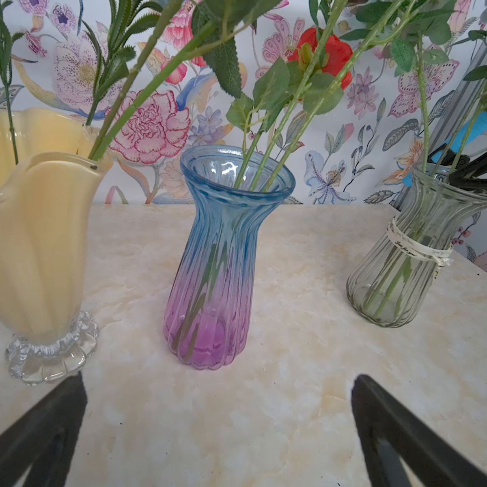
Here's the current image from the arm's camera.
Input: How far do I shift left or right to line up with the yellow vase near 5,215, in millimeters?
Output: Close to 127 millimeters left.
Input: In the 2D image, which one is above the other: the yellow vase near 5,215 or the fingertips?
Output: The yellow vase near 5,215 appears above the fingertips in the 2D image.
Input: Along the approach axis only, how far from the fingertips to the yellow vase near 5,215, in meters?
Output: The yellow vase near 5,215 is 0.088 meters ahead.
